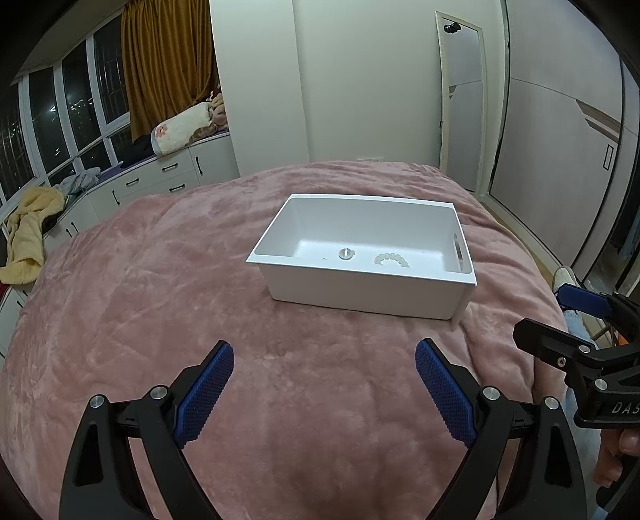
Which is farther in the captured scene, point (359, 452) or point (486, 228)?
point (486, 228)

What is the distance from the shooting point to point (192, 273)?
435mm

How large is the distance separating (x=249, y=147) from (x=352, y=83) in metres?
0.645

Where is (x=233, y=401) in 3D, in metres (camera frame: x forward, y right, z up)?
(0.271, -0.113, -0.161)

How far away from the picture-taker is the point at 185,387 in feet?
0.245

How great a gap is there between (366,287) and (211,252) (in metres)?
0.340

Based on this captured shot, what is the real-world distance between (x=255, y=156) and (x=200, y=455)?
1264mm

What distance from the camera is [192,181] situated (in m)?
1.447

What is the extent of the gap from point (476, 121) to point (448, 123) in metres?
0.304

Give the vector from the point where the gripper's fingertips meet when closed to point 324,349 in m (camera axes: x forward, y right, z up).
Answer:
(0.187, 0.004, -0.064)

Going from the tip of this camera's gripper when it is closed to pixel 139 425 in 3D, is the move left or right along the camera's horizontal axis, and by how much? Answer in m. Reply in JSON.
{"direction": "left", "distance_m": 0.059}

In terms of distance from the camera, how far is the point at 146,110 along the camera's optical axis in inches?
51.27

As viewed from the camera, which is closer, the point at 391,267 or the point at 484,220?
the point at 391,267

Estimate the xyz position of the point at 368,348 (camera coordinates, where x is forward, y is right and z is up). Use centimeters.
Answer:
(30.9, 6.1, -9.6)

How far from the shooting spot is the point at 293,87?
906 mm

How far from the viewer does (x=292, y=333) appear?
1.117 ft

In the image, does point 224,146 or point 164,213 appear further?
point 224,146

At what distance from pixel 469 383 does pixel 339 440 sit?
219 millimetres

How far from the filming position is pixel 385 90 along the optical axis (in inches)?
40.51

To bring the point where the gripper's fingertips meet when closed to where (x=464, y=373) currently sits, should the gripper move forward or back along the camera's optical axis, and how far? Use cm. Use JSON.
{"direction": "back", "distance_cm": 4.9}

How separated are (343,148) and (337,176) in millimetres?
787

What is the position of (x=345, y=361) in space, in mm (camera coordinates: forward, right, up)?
(301, 30, -111)

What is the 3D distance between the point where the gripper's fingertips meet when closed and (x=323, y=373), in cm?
18.6

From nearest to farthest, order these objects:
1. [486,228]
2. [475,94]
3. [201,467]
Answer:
1. [201,467]
2. [486,228]
3. [475,94]

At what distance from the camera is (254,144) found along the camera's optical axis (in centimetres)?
109.3

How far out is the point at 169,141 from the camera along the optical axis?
46.07 inches

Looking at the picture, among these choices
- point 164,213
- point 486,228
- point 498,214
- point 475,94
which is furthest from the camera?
point 498,214
